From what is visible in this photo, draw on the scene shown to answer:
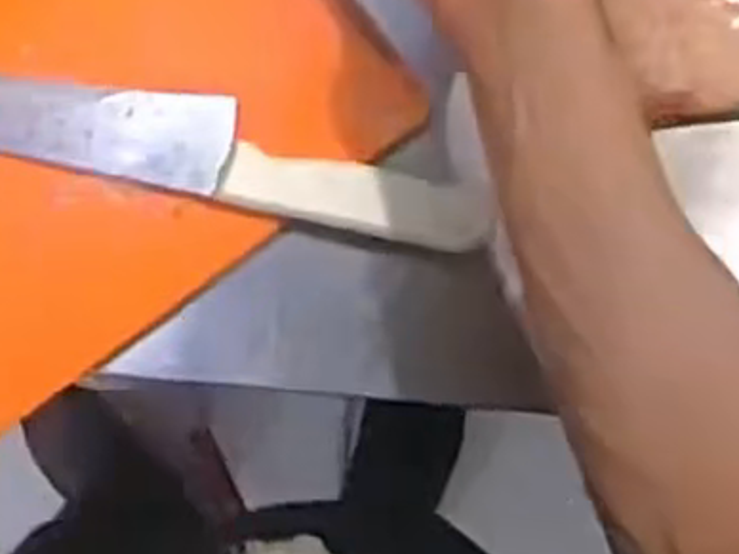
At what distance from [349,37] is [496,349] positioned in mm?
170

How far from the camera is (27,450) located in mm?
1547

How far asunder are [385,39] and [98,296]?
0.633 feet

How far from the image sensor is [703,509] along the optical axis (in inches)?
19.11

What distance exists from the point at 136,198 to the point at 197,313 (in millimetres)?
66

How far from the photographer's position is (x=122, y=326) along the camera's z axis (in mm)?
685

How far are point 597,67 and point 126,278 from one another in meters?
0.274

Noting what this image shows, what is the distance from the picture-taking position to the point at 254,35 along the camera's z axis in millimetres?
670

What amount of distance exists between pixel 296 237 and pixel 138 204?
0.267 feet

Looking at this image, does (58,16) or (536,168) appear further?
(58,16)

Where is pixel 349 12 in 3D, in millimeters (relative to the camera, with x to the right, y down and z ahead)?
(-10, -130, 675)

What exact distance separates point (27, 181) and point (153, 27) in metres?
0.100

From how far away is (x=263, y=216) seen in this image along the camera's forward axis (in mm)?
671

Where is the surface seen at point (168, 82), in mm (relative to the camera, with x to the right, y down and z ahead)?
(-100, -97, 672)

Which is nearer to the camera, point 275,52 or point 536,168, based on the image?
point 536,168

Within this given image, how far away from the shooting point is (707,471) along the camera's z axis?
0.490 m

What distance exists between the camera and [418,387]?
2.253 feet

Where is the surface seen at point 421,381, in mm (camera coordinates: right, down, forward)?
(25, 52, 686)

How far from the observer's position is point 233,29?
0.670 metres

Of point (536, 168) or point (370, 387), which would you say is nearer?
point (536, 168)

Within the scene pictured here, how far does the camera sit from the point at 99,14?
26.42 inches
